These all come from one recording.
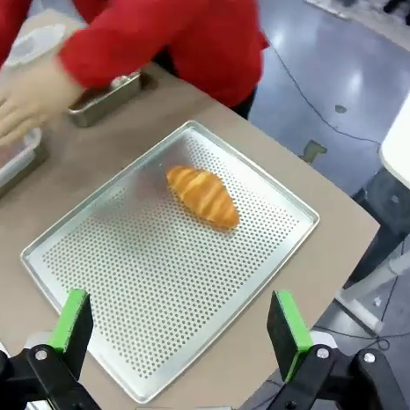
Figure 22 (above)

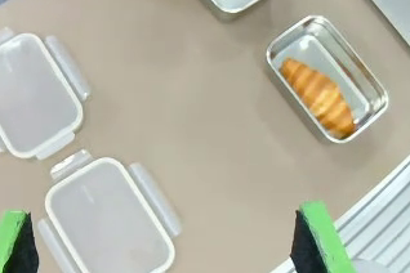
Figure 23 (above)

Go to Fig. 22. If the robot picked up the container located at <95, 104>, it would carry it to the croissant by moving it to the right in the frame.
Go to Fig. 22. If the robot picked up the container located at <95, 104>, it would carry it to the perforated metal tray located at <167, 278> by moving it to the right in the frame.
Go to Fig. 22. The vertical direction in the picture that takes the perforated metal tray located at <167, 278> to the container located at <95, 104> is up.
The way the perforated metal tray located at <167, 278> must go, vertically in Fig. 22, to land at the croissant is up.
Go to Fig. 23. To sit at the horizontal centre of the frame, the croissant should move left.
